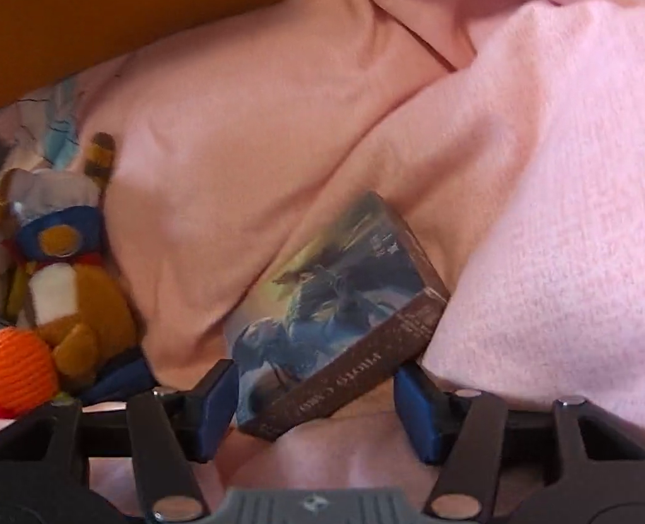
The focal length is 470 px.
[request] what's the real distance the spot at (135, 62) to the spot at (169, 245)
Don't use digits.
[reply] eleven centimetres
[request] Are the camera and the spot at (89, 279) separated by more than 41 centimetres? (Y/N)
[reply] N
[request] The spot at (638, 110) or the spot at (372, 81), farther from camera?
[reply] the spot at (372, 81)
